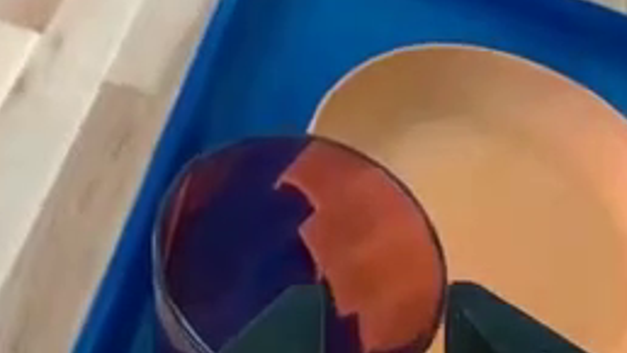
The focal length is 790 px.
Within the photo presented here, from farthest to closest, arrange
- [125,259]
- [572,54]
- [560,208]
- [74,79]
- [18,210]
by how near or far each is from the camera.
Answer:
[572,54] → [560,208] → [74,79] → [18,210] → [125,259]

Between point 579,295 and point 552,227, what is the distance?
0.158 ft

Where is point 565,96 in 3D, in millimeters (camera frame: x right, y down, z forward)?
(164, -52, 511)

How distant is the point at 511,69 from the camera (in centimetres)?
51.0

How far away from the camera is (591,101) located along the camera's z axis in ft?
1.668

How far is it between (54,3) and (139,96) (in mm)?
87

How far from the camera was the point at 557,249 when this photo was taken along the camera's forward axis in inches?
18.75

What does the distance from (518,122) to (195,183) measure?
32.1 centimetres

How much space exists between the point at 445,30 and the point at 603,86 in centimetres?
12.7

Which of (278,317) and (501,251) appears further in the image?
(501,251)

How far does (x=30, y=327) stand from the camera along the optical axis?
0.368m

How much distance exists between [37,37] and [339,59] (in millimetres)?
190

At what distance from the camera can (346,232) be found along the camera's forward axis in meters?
0.266

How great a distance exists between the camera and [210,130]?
1.521 ft

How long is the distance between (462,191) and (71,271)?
0.769 feet

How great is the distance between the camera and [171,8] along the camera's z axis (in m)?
0.513

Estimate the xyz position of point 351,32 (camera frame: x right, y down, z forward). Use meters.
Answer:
(0.026, -0.099, 0.546)

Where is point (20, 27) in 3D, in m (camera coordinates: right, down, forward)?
(-0.174, -0.088, 0.471)

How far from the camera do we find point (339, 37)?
540 millimetres

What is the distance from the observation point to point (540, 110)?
515 mm

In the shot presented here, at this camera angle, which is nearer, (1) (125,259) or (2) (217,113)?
(1) (125,259)

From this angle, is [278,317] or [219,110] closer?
[278,317]

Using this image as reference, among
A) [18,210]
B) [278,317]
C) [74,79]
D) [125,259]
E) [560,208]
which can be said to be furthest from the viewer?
[560,208]
